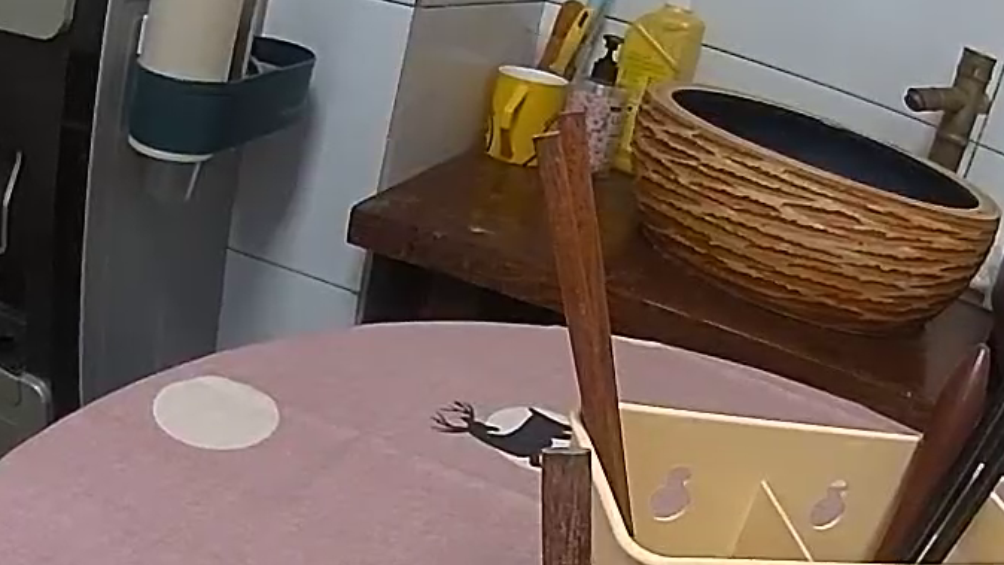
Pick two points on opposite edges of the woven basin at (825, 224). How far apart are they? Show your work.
Real size ~ 33.9 cm
Opposite edges: (635, 154), (972, 279)
Apparent size = sqrt((972 - 635)**2 + (279 - 154)**2) = 359 px
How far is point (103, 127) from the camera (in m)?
0.648
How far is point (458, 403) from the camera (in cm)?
55.0
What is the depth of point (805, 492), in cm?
29.7
